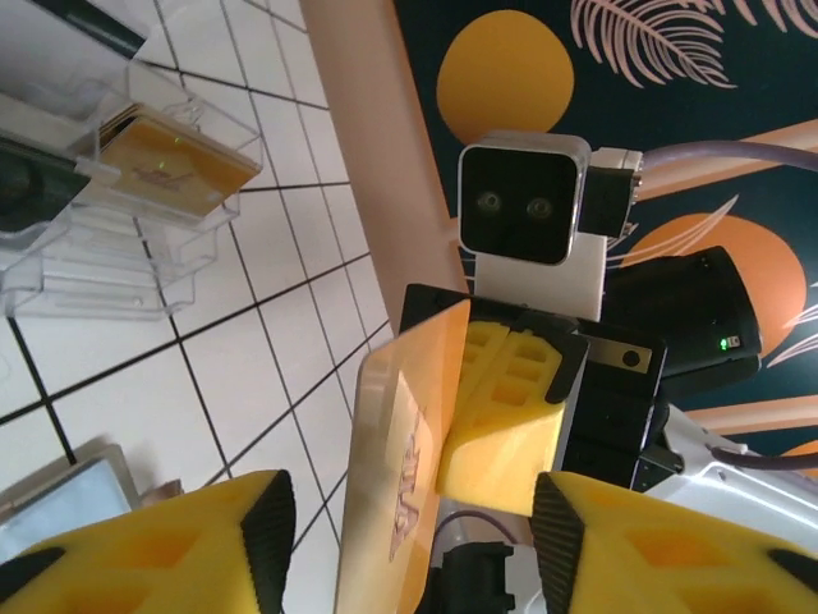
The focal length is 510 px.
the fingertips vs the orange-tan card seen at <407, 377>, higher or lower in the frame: lower
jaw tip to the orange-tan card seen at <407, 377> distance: 2cm
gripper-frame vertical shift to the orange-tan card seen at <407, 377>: 2cm up
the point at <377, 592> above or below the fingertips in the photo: below
